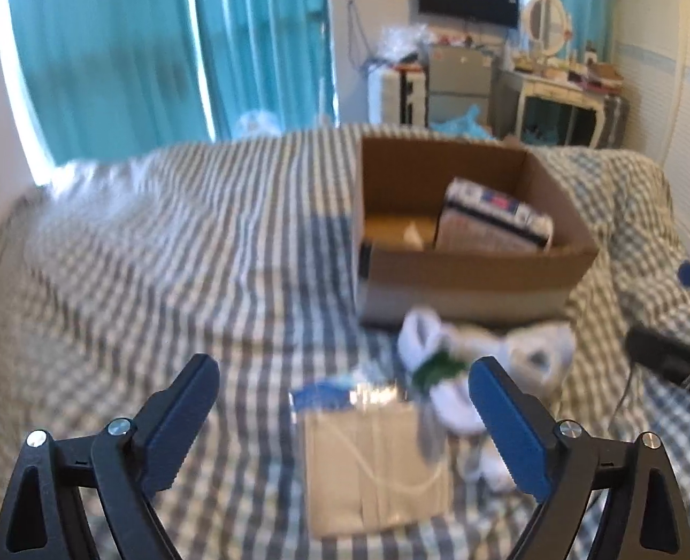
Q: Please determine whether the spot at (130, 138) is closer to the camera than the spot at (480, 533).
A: nope
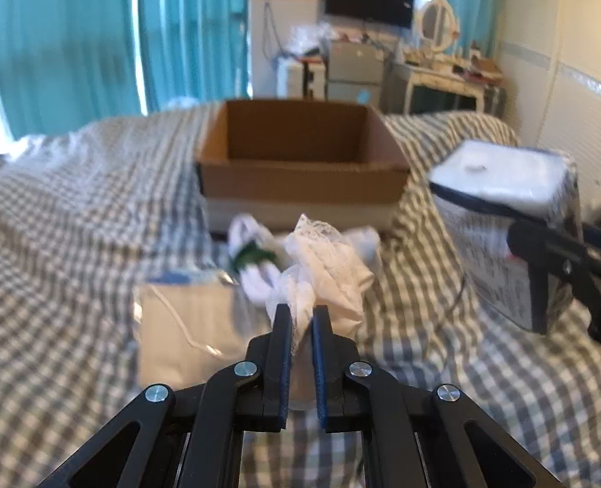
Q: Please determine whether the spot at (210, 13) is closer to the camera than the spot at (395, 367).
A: nope
